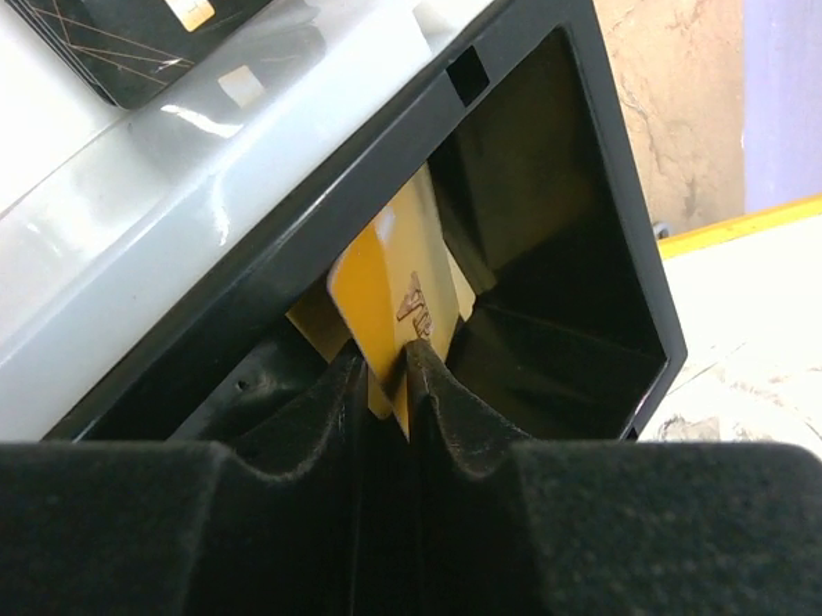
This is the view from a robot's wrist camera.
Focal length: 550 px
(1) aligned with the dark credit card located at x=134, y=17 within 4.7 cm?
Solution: No
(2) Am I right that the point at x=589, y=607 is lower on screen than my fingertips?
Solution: Yes.
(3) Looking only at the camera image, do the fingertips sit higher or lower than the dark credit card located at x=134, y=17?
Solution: The fingertips are lower in the camera image.
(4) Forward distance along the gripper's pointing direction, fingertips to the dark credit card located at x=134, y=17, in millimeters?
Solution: 35 mm more.
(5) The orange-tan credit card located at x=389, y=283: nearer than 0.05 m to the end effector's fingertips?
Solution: Yes
